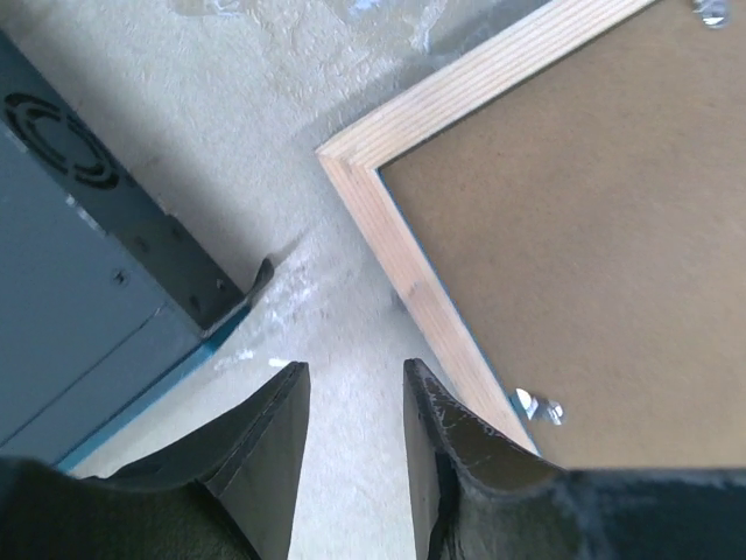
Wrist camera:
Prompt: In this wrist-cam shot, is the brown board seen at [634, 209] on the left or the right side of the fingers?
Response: right

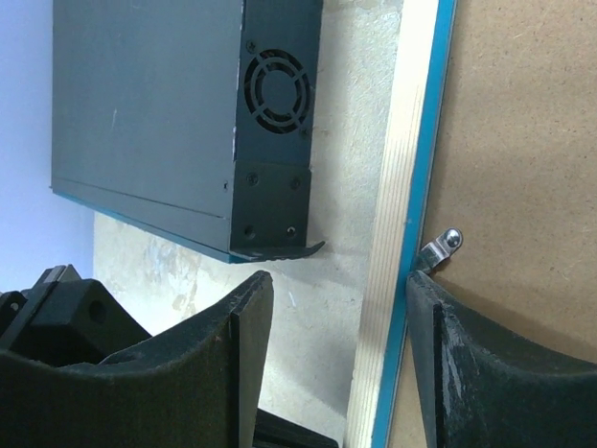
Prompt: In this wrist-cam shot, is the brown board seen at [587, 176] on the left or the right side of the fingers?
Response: right

